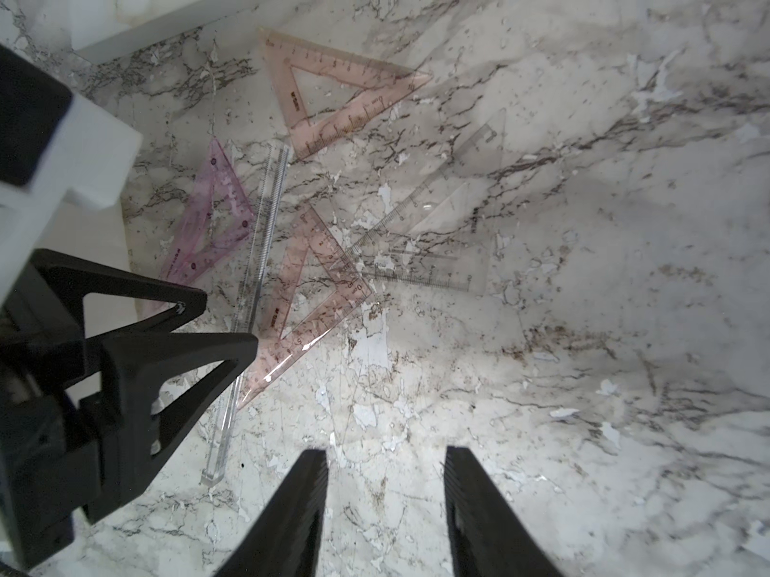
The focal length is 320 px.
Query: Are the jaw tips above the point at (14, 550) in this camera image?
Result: Yes.
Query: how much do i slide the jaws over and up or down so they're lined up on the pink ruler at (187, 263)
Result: Left: 13.3 cm, up: 0.1 cm.
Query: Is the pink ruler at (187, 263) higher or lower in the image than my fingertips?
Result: Higher.
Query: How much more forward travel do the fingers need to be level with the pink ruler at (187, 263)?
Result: 14.4 cm.
